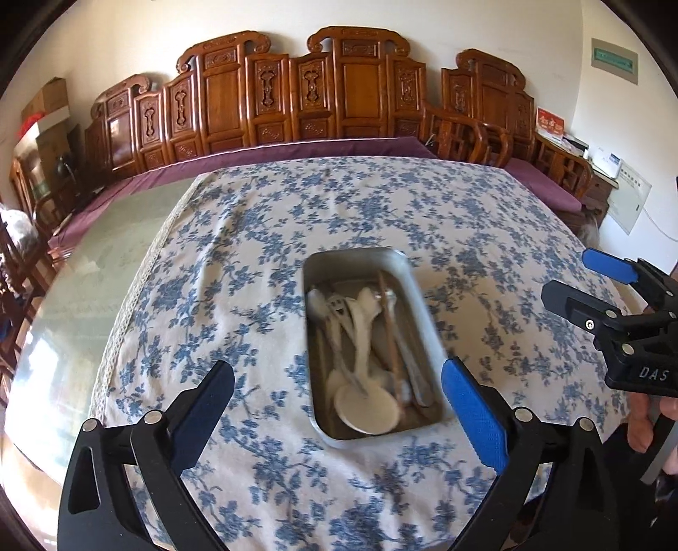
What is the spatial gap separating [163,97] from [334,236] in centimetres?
143.6

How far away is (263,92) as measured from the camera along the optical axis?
3.265 ft

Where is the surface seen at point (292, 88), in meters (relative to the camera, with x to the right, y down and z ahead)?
(-0.231, -0.995, 1.000)

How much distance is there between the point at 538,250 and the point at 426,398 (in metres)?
0.407

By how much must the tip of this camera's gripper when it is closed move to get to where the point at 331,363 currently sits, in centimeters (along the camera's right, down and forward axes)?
(-0.7, 4.4, 13.8)

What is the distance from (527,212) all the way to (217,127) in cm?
139.6

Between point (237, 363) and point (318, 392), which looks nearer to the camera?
point (318, 392)

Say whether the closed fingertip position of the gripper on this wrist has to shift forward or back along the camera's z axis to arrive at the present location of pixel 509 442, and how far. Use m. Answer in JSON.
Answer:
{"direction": "back", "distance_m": 0.072}

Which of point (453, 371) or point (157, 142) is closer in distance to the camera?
point (453, 371)

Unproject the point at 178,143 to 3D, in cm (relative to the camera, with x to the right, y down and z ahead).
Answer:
(-87.7, -79.2, 106.4)

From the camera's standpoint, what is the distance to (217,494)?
168mm

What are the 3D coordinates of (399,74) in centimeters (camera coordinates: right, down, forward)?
(31.6, -110.6, 98.5)

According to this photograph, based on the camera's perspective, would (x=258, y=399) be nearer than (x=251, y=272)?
Yes

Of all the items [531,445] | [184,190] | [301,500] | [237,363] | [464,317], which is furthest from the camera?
[184,190]

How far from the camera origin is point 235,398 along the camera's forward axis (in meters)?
0.239

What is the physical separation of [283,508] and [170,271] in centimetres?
37.9

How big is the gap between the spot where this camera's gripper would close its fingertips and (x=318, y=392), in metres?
0.123

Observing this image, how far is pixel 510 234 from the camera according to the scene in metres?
0.439

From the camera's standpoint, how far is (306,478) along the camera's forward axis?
0.189 meters

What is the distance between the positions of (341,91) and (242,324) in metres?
1.271

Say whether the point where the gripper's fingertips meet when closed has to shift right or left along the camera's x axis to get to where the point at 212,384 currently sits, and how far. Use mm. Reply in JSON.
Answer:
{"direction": "left", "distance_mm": 52}

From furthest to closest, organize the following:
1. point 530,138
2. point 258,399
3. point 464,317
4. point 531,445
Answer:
point 530,138 > point 464,317 > point 258,399 > point 531,445

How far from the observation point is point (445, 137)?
3.111 ft

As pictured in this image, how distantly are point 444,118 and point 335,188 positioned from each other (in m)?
0.809

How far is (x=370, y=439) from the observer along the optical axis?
0.171 metres

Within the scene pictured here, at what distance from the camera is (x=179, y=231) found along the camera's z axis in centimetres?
44.1

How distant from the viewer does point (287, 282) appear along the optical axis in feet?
1.142
